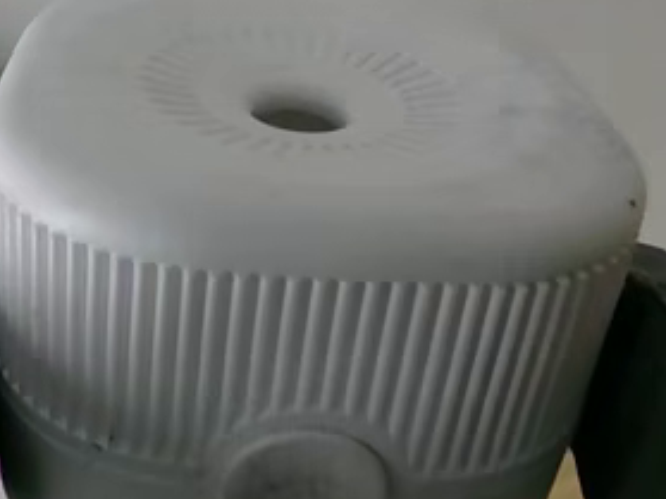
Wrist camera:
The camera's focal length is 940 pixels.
- Could you estimate how far the mosquito repellent heater at (299, 290) is from the camera?
- 6.8 centimeters.
- Depth of the surface at (82, 488) from the viewer?
- 7.8 centimeters.
- What depth would a depth sensor at the camera report for the surface at (490, 266)?
- 7.1 centimeters.
- Say the depth of the surface at (223, 113).
- 8.0 centimeters.
- Camera distance of the surface at (118, 333)?
- 7.0 centimeters.
- Quick one: depth of the surface at (137, 103)?
- 7.9 centimeters.
